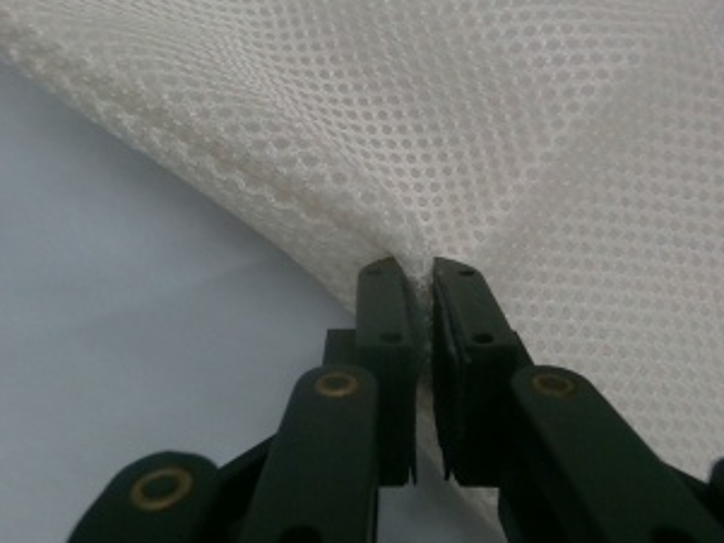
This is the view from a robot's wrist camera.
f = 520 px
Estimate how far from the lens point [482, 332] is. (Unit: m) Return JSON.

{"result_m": 0.08}

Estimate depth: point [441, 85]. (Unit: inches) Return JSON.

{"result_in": 6}

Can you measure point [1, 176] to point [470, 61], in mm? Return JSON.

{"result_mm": 125}

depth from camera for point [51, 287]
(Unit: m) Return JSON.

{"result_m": 0.12}

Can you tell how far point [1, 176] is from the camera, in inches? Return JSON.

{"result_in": 5}

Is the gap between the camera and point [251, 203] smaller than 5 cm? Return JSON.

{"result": false}

